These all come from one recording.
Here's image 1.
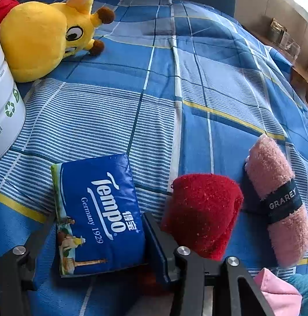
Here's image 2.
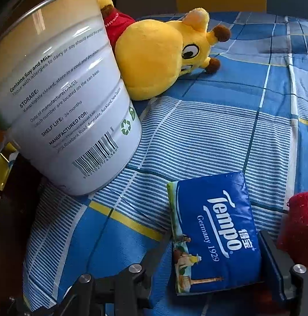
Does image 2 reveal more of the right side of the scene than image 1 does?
no

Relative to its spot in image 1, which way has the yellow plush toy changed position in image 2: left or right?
right

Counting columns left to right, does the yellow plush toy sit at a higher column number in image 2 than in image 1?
yes

